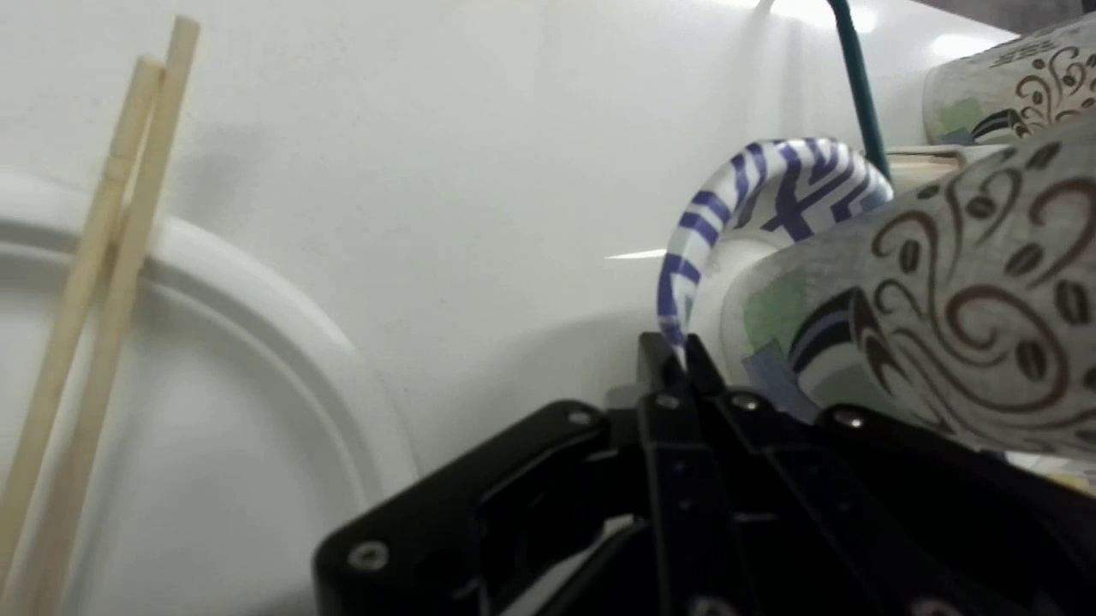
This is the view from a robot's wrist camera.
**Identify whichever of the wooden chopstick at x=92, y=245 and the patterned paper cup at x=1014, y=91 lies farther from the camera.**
the patterned paper cup

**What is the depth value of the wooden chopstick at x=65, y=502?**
15.2 cm

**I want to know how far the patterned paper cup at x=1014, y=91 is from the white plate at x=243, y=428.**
47.8 cm

